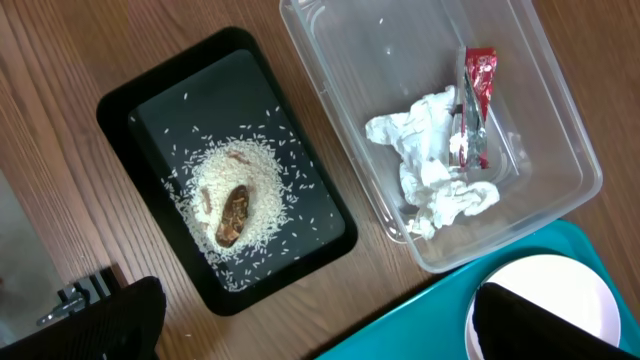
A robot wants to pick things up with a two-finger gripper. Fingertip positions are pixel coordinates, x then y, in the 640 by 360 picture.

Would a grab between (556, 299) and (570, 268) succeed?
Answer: No

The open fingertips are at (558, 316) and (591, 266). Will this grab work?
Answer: Yes

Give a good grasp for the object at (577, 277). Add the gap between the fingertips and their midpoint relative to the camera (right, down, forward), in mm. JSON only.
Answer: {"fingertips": [[545, 312], [577, 252]], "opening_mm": 85, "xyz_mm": [300, 127, 402]}

